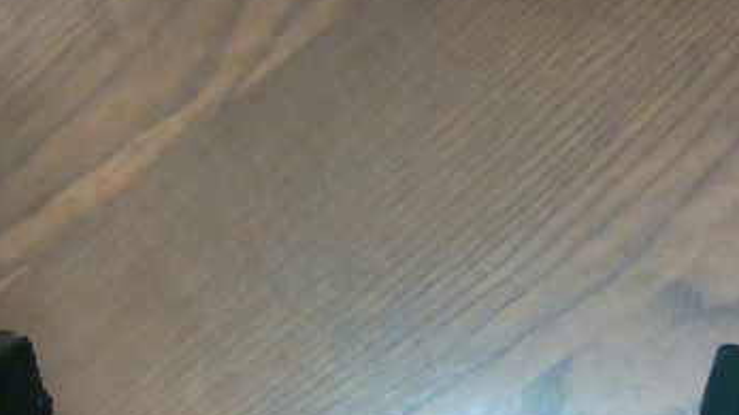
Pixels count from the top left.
Depth of the spot at pixel (595, 71) from the viewer? Use a full sentence.
From the lens, the spot at pixel (595, 71) is about 29.2cm away.
Let me know whether the spot at pixel (122, 192) is farther from the camera than 83cm. (yes/no)
No.
distance the spot at pixel (337, 5) and the spot at pixel (339, 50)
Use a full sentence.
The vector from the spot at pixel (337, 5) to the spot at pixel (339, 50) has a length of 2.1cm.
Now find how far the spot at pixel (316, 103) is from the spot at pixel (207, 86). Use a full sentence.
Measured in 3D, the distance from the spot at pixel (207, 86) to the spot at pixel (316, 103) is 5.5cm.
Estimate the distance between the camera and the spot at pixel (1, 181). Use a full sentence.
From where the picture was taken, the spot at pixel (1, 181) is about 35.0cm away.
